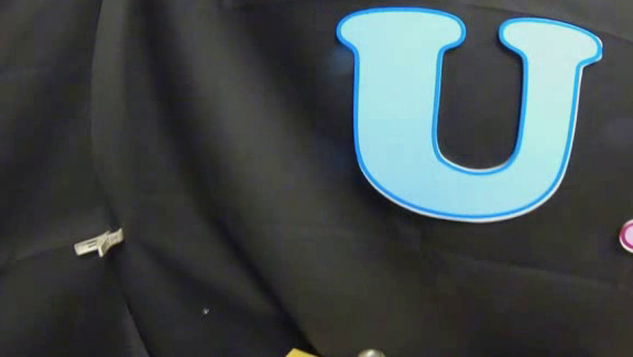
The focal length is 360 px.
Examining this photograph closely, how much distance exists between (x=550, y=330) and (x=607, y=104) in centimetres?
37.3

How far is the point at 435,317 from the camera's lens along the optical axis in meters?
0.468

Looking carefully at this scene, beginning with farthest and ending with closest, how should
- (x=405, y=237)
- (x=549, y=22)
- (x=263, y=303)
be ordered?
(x=263, y=303) → (x=405, y=237) → (x=549, y=22)

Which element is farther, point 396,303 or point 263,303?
point 263,303

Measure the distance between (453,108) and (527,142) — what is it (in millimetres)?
103

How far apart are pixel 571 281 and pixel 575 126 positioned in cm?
24.0

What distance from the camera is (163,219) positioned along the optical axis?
61.1 cm

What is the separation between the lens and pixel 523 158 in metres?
0.374

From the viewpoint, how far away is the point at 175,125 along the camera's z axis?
55.3 centimetres

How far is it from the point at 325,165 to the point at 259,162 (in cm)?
9.9

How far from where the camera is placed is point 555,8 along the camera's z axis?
30.2 centimetres

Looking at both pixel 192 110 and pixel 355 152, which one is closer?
pixel 355 152

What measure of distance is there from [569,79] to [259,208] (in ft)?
1.544

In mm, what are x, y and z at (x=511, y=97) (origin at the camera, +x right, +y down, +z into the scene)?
(226, -117, 364)

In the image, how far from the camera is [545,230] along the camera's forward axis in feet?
1.242

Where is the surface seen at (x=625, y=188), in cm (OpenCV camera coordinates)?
(38.4, -0.2, 31.6)

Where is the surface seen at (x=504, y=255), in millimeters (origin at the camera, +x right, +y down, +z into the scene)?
(249, 110, 409)

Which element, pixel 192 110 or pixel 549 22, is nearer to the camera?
pixel 549 22

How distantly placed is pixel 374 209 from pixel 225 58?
13.18 inches

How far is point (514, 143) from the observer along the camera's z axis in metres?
0.376

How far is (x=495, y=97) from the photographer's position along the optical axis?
372mm

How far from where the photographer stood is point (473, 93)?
382mm

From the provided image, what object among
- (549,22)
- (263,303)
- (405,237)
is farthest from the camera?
(263,303)
